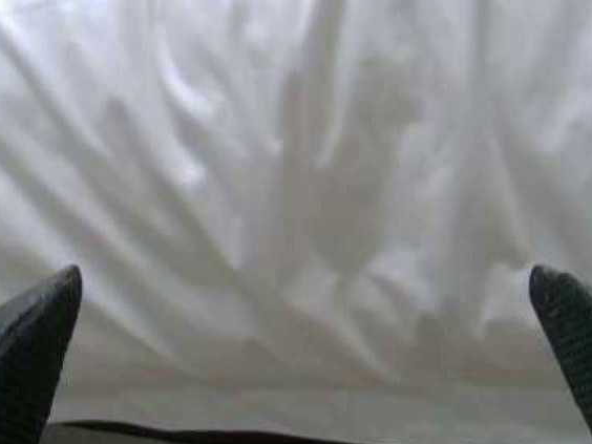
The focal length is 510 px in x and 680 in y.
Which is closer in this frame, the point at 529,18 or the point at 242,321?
the point at 529,18

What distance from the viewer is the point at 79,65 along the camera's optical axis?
1.067 ft

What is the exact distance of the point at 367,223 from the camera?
0.311 m

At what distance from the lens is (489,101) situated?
0.277 meters

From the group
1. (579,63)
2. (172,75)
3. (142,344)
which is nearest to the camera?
(579,63)

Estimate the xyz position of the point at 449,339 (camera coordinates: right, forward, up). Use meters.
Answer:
(0.093, 0.317, -0.054)

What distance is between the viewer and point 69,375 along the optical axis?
0.404m

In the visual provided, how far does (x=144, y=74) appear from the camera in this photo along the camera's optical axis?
318mm

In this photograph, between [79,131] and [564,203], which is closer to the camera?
[564,203]

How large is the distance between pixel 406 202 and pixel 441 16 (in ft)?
0.249

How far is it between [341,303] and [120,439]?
1.139 ft

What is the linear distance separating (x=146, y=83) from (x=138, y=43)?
1.9cm

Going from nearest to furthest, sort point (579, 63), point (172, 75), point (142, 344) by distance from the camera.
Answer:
1. point (579, 63)
2. point (172, 75)
3. point (142, 344)

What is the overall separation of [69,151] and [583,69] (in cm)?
29.9

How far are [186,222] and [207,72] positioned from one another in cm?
7.3

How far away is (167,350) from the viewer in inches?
14.47

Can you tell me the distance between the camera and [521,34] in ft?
0.880

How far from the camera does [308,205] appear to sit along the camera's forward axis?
12.39 inches

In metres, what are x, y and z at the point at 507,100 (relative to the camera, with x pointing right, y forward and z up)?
(0.107, 0.274, 0.046)

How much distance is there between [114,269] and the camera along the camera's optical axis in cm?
35.1

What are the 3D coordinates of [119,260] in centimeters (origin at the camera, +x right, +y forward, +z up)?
(-12.3, 34.9, -2.1)

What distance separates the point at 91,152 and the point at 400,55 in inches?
7.77

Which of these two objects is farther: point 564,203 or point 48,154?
point 48,154
